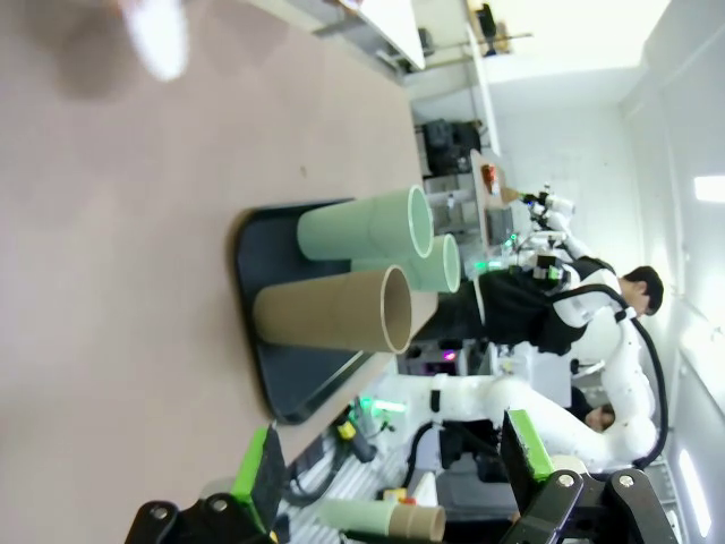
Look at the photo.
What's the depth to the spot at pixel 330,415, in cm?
Around 57.9 cm.
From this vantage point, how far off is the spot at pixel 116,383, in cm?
Around 28.3 cm.
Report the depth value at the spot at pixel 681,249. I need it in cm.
Around 303.2 cm.
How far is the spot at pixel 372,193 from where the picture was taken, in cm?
Around 76.3 cm.
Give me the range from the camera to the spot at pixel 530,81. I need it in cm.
Around 338.2 cm.
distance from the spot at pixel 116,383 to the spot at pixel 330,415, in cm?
Around 35.1 cm.
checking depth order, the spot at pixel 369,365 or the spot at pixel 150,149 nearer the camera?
The spot at pixel 150,149.
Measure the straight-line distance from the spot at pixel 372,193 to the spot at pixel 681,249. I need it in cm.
Around 371.9 cm.
